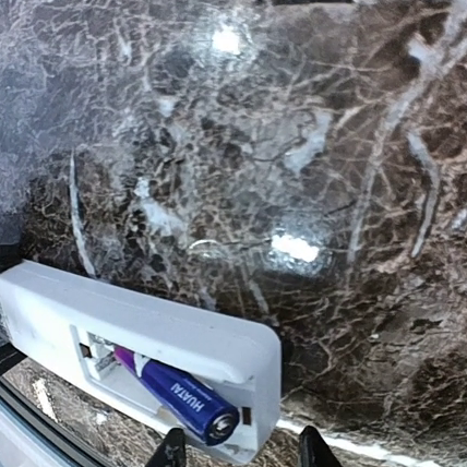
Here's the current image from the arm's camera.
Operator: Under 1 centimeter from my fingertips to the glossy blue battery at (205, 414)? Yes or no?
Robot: No.
